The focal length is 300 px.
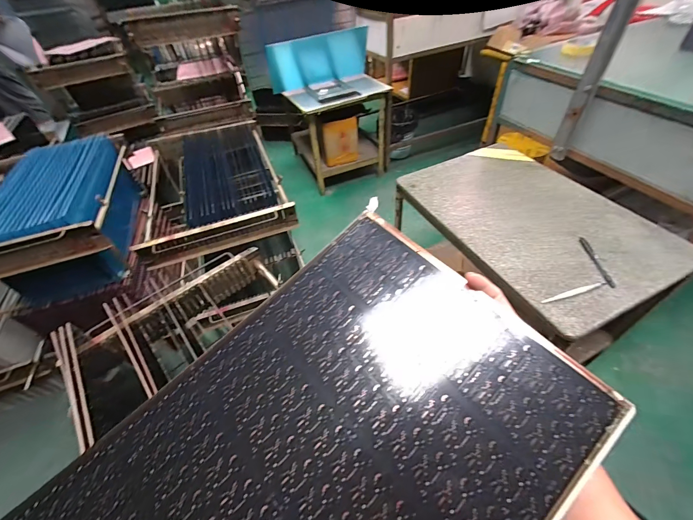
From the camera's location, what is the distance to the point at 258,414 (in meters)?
0.287

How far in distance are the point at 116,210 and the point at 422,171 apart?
1030 mm

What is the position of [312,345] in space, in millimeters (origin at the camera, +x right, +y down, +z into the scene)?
(-35, 87, 310)

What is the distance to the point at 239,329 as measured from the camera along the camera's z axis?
33.2 cm

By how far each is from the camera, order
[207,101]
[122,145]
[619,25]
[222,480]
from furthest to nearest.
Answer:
[207,101] > [122,145] > [619,25] > [222,480]

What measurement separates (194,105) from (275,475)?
5.310ft

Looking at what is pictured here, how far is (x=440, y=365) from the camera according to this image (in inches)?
11.16

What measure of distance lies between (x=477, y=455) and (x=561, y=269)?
1.794 feet

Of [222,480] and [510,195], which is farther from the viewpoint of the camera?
[510,195]

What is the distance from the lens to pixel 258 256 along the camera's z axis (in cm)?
73.5

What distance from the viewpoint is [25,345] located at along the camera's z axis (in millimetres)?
962

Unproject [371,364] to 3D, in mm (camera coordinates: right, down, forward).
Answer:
(24, 101, 293)

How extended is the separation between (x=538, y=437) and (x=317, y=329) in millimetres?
211

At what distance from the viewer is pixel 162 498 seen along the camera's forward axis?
10.23 inches

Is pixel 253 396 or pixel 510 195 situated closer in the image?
pixel 253 396

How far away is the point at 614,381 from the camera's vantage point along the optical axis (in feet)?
3.328

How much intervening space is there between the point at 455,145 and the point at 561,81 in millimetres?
1325

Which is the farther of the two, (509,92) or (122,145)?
(122,145)

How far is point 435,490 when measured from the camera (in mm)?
244

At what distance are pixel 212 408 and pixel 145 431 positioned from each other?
0.209ft

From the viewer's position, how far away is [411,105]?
2.377 metres

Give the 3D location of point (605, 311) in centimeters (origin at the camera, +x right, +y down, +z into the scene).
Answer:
(49.4, 9.8, 57.9)

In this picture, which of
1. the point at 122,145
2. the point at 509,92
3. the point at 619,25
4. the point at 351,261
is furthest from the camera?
the point at 122,145
